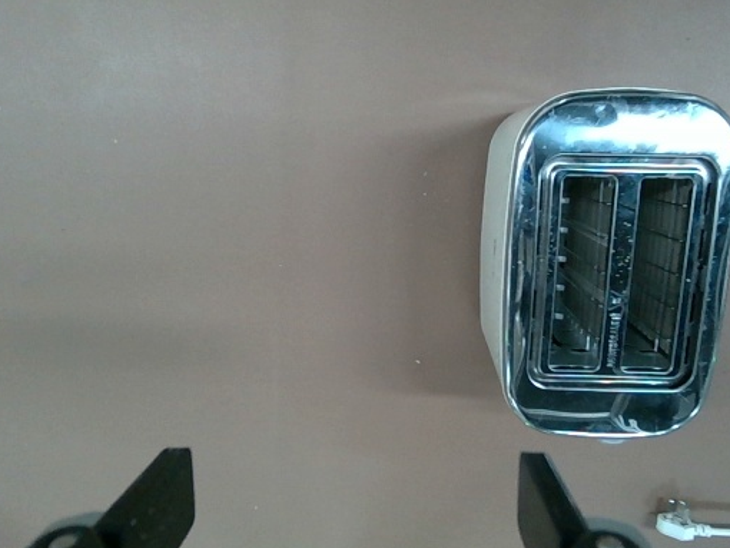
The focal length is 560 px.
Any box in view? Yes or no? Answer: no
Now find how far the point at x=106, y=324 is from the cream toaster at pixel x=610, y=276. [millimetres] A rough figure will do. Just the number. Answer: 512
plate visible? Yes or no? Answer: no
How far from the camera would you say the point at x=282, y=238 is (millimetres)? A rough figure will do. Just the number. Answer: 577
